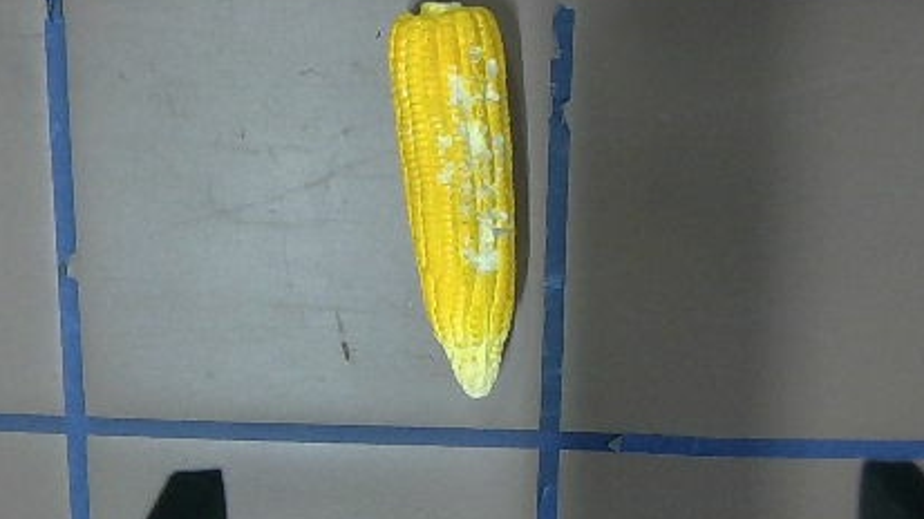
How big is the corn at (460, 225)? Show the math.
Physical span ≈ 18.9 cm
Edges: (442, 4), (474, 396)
Span in pixels = √((474 − 442)² + (396 − 4)²) = 393 px
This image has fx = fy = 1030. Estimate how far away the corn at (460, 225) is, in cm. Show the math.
Depth = focal length × physical span ÷ span in pixels = 1030 × 18.9 ÷ 393 = 49.5 cm
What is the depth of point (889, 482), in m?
0.137
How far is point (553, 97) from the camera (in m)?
0.489
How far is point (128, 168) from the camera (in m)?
0.504
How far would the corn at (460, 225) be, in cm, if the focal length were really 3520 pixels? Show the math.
Depth = focal length × physical span ÷ span in pixels = 3520 × 18.9 ÷ 393 = 169.3 cm
